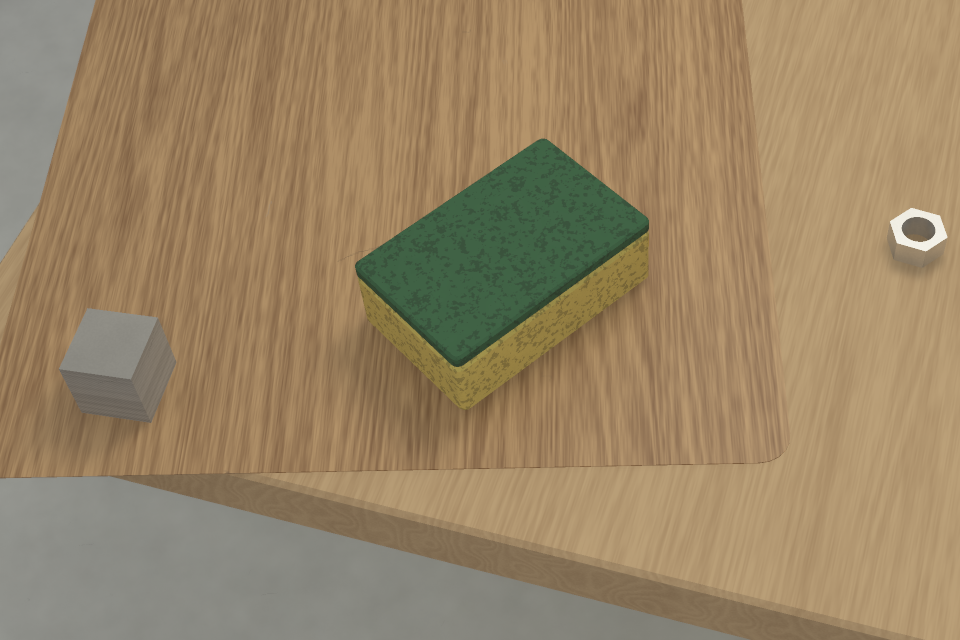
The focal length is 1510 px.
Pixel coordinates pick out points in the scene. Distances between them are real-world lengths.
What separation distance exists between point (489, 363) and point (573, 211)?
68 mm

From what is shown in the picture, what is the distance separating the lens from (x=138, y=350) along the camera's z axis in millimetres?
552

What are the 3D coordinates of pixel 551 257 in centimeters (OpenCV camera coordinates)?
(2.6, -2.3, 55.4)

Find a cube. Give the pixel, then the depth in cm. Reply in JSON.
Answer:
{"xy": [118, 365], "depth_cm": 54.8}

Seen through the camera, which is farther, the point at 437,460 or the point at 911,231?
the point at 911,231

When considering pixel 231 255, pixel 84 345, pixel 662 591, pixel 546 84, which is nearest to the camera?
pixel 662 591

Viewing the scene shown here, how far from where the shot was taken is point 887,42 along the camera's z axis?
2.153ft

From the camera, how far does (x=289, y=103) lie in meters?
0.664

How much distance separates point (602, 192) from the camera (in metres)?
0.571

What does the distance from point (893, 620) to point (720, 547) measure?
0.061 metres

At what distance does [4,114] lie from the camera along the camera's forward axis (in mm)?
1682

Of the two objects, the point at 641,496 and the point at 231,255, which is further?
the point at 231,255

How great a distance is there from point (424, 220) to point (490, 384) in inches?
2.67

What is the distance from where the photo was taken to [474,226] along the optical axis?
566 mm

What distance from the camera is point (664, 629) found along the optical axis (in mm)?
1239

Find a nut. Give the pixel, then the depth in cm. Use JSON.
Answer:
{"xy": [921, 227], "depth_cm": 58.6}

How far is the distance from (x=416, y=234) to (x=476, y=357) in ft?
0.190

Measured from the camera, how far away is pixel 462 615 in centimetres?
126.2

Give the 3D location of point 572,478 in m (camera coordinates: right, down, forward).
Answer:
(0.033, 0.056, 0.536)
